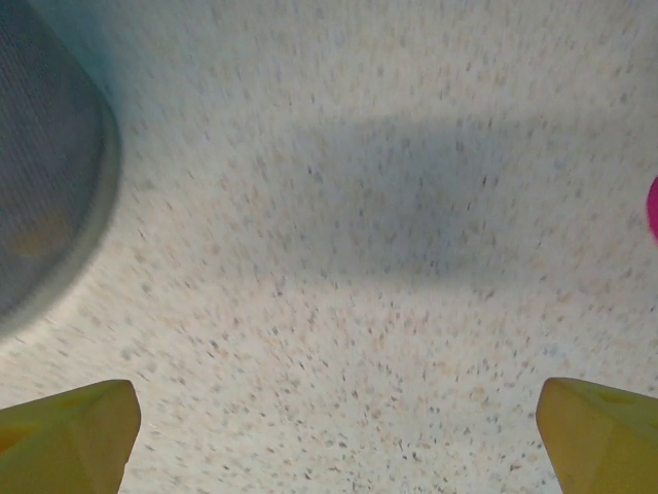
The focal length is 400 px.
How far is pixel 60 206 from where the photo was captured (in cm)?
19.5

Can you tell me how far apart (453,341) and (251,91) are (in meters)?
0.189

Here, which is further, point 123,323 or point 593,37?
point 593,37

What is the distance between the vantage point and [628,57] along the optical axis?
0.799 feet

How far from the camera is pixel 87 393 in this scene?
8.1 cm

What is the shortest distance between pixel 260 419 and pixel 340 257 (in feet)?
0.302

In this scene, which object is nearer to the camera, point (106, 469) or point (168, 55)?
point (106, 469)

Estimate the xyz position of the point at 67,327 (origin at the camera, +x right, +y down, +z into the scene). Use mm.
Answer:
(-143, 42, 217)

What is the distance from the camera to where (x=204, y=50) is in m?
0.258

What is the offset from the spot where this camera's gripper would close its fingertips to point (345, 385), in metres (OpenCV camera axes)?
(0.006, 0.033, 0.110)

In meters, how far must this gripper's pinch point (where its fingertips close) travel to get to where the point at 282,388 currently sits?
0.119

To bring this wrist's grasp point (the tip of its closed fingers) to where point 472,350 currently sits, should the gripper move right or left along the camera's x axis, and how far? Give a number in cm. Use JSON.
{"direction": "right", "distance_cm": 7.1}

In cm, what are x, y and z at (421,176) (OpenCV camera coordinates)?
(5.2, -4.3, 23.0)

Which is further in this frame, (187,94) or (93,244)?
(187,94)

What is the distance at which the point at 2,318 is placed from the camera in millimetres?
215

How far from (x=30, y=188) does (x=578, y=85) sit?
0.299 metres

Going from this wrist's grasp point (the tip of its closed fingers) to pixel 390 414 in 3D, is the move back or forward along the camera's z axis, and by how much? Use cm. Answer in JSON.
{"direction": "forward", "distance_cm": 10.6}

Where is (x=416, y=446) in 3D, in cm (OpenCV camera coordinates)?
(4.2, 9.5, 19.4)

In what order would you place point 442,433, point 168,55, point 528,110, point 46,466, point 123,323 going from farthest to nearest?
point 168,55 → point 528,110 → point 123,323 → point 442,433 → point 46,466

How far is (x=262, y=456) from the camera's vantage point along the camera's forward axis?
0.196m

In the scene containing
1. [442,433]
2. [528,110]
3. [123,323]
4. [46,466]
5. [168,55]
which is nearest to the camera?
[46,466]

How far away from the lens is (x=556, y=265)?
0.214 m

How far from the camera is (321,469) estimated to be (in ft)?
0.635

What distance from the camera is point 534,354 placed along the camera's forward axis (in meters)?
0.203

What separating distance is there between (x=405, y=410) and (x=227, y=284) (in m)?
0.113

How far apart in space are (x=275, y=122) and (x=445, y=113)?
0.336ft

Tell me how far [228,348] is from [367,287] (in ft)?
0.261
